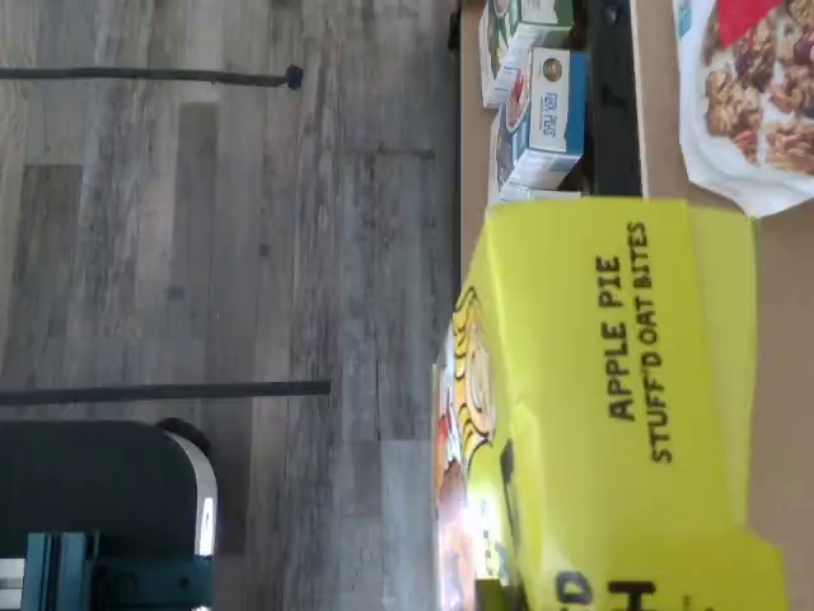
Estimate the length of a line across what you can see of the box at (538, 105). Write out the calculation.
True size ≈ 15.5 cm
Edges: (534, 187), (541, 48)
Size in pixels = √((541 - 534)² + (187 - 48)²) = 139 px
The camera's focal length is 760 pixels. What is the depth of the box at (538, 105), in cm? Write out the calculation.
Distance from the camera = focal length × true size / size in pixels = 760 × 15.5 / 139 = 84.7 cm
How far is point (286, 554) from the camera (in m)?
0.99
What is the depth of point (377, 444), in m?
1.03
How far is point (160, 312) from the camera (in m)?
1.06
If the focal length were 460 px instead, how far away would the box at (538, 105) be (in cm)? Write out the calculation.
Distance from the camera = focal length × true size / size in pixels = 460 × 15.5 / 139 = 51.3 cm
